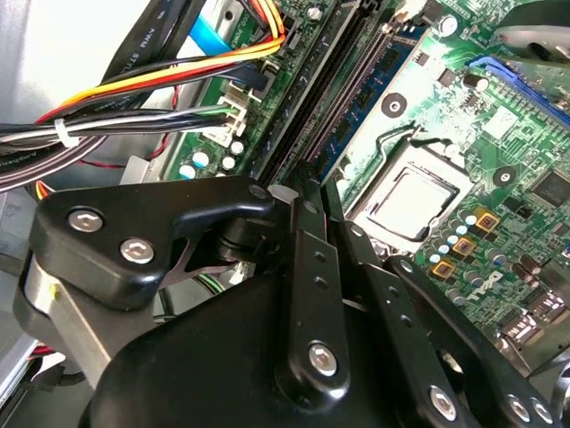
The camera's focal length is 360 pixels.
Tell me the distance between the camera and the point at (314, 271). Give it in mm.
The depth is 90 millimetres.
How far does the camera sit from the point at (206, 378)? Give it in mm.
Depth: 61 millimetres.
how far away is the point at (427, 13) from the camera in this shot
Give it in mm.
About 138 millimetres.
